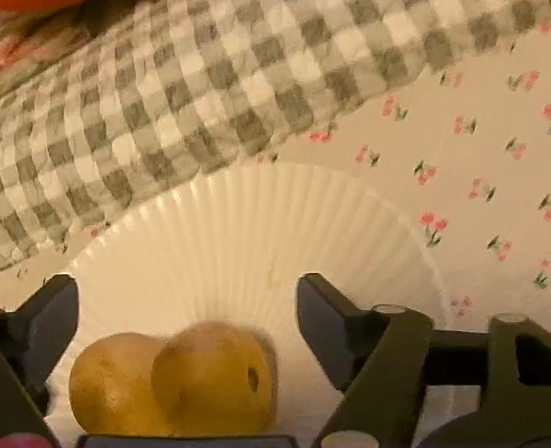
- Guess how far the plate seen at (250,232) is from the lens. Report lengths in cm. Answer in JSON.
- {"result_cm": 24.8}
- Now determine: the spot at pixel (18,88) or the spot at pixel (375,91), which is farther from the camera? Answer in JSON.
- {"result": "spot at pixel (18,88)"}
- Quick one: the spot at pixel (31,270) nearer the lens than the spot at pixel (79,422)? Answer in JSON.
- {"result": false}
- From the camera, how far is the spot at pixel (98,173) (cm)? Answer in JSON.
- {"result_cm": 33.4}
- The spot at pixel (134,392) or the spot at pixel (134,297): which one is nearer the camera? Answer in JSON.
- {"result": "spot at pixel (134,392)"}
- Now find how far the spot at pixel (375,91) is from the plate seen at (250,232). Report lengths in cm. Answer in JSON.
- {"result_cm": 12.0}
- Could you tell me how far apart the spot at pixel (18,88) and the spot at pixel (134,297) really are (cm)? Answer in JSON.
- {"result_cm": 26.9}
